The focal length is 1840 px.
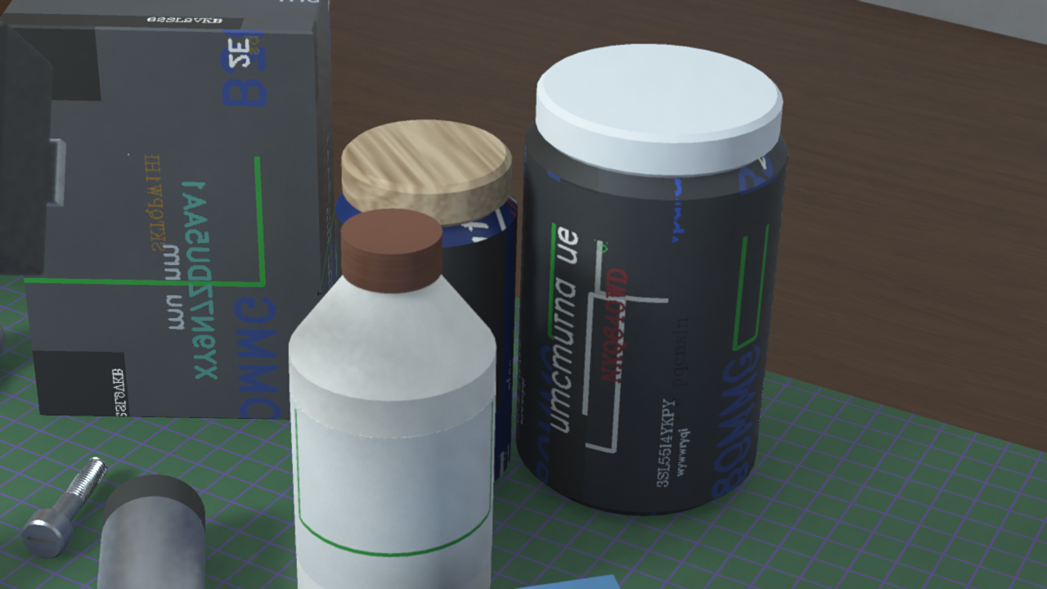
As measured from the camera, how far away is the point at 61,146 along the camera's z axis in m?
0.400

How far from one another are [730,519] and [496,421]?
89 millimetres

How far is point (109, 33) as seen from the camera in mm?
615

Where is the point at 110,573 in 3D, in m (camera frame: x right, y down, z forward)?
(-0.126, 0.085, 0.560)

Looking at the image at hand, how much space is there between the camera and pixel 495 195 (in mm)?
595

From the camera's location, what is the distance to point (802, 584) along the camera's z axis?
0.611 m

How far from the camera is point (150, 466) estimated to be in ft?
2.168

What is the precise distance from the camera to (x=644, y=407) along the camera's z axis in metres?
0.614

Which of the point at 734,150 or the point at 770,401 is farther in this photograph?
the point at 770,401

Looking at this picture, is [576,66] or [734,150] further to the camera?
[576,66]

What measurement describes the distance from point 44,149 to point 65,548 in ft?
0.850

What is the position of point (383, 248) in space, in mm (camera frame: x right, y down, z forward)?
(-41, -13, 535)

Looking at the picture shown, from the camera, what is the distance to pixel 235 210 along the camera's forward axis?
64.7cm

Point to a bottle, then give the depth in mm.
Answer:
(393, 419), 539 mm

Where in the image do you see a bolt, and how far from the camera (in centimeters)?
(56, 520), 60.8 centimeters

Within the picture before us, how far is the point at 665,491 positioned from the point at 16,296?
0.985 feet

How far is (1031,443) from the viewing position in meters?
2.006

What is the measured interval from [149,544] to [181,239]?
0.424ft
